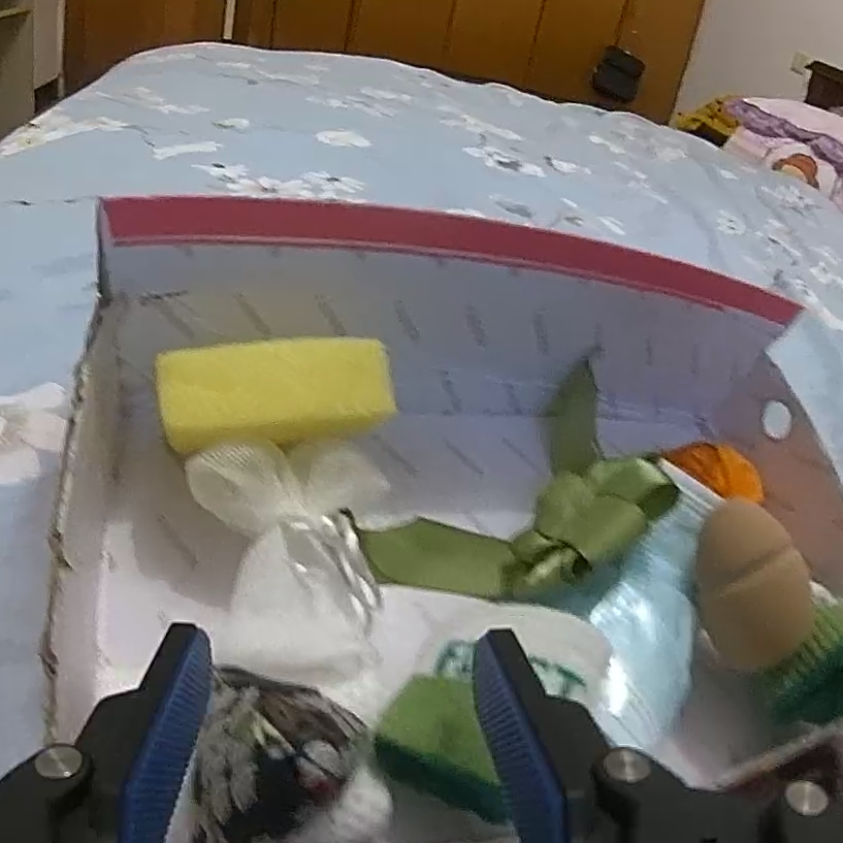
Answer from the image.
Query: For a person facing the camera, which one is on their left, the yellow sponge or the tan soft toy?
A) the yellow sponge B) the tan soft toy
Result: B)
Query: If the tan soft toy were knocked directly away from the yellow sponge, would it slide toward the right or left edge of the picture?
A) left B) right
Result: B)
